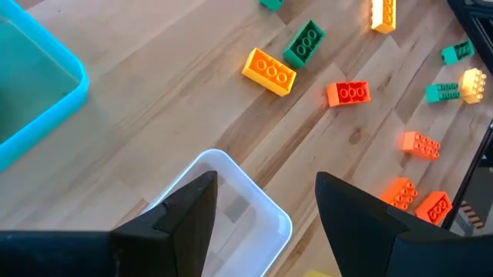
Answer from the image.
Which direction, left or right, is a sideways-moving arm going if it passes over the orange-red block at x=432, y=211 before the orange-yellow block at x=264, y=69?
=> left
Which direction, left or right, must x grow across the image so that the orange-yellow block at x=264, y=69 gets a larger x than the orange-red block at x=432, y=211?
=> left
